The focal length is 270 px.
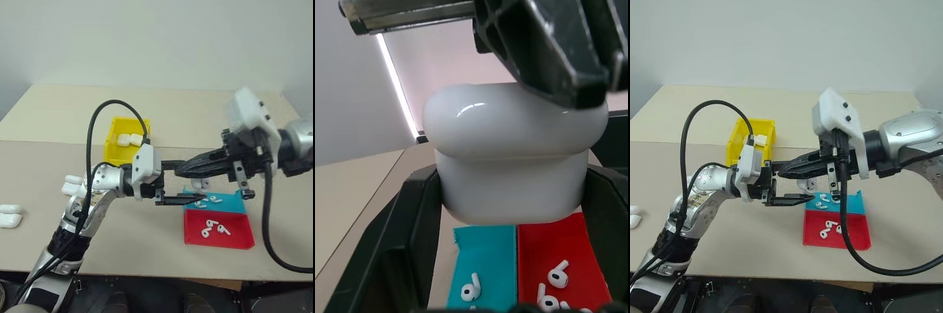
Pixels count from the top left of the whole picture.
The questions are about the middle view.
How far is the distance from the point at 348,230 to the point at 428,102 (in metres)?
0.404

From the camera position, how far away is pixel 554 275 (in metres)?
0.239

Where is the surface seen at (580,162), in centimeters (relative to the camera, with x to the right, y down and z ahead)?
(3.3, 0.2, 8.1)

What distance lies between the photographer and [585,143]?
0.233 feet

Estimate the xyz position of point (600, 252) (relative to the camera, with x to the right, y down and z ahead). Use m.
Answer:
(0.038, 0.028, 0.077)

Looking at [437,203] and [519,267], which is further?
[519,267]

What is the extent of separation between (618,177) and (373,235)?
2.65 inches

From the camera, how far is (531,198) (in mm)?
85

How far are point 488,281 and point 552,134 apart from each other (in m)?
0.229

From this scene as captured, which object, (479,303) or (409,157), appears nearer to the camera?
(479,303)

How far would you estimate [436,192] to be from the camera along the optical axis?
0.088 meters

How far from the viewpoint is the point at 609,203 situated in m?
0.071

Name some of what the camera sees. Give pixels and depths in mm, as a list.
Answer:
- white case (515, 153): 74 mm

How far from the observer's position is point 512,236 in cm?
28.2

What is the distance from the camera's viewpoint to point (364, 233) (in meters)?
0.065

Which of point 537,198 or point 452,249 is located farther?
point 452,249

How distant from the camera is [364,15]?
0.081 m
